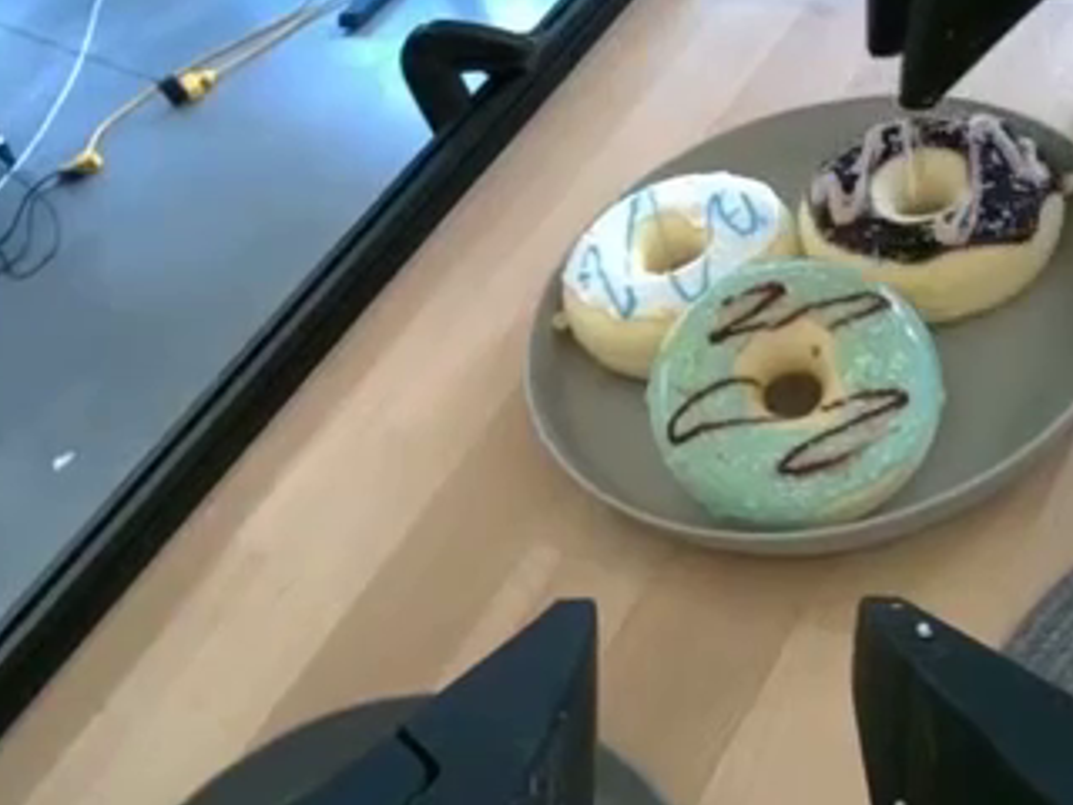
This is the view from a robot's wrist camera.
Q: If a cursor moved straight across the picture from left to right, would it pass the white donut at (702,223) before the chocolate-iced donut at (933,206)?
(A) yes
(B) no
A: A
Q: To tow the white donut at (702,223) toward the nearer side edge of the picture, do you pull it right?
(A) no
(B) yes
A: B
